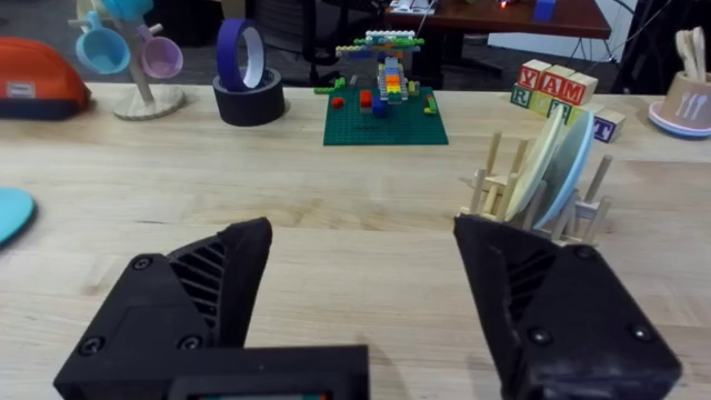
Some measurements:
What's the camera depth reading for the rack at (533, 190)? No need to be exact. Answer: 332 mm
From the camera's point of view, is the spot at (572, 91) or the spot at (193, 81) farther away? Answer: The spot at (193, 81)
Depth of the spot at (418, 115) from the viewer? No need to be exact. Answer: 572 mm
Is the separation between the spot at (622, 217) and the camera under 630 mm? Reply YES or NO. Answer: YES
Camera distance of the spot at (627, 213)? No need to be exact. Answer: 419 mm
